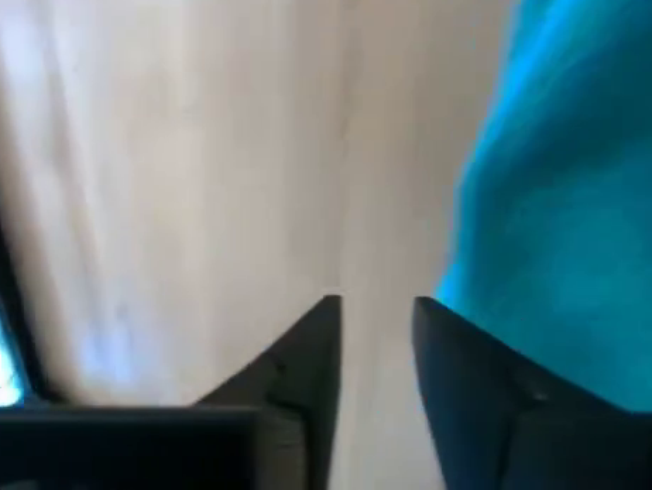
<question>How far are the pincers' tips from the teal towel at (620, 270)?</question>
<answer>The distance separating the teal towel at (620, 270) from the fingertips is 0.060 meters.</answer>
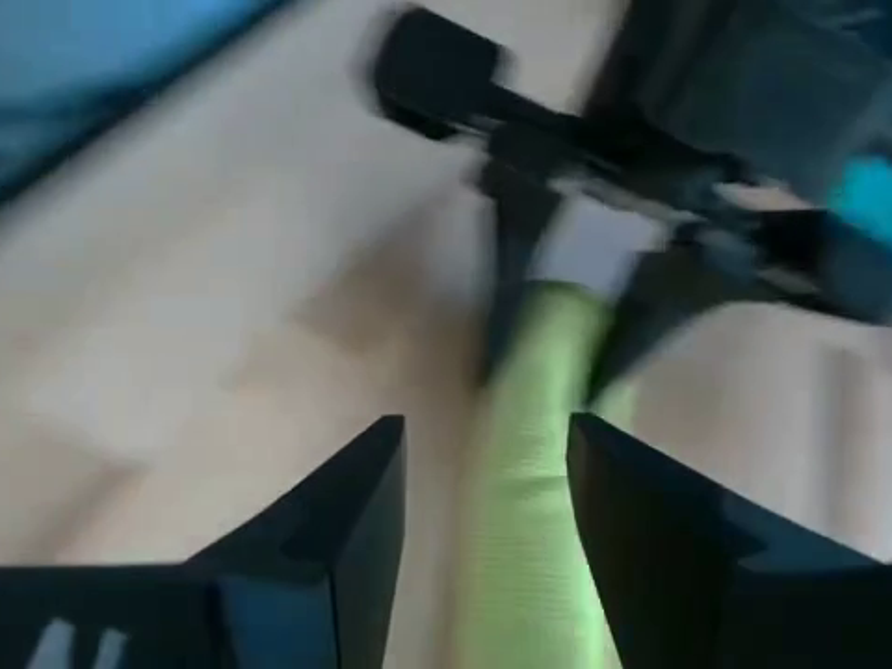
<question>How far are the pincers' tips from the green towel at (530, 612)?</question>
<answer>The distance separating the green towel at (530, 612) from the fingertips is 0.103 meters.</answer>
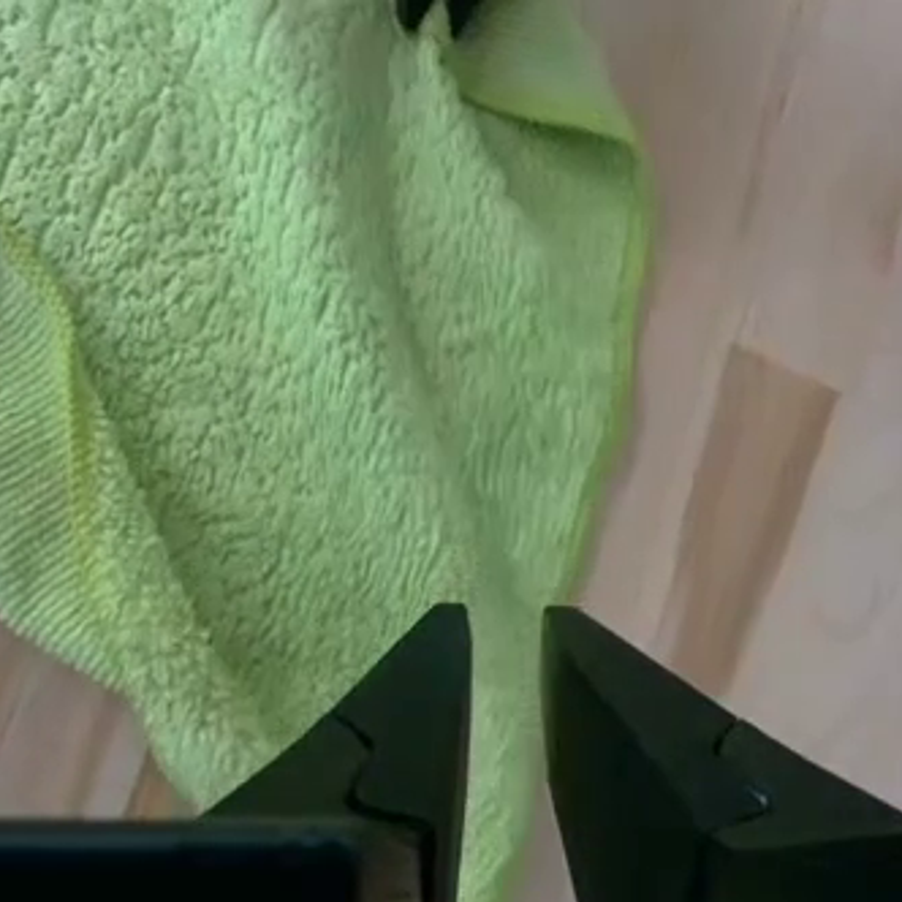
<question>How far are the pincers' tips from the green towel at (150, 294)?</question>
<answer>The distance separating the green towel at (150, 294) from the fingertips is 0.109 meters.</answer>
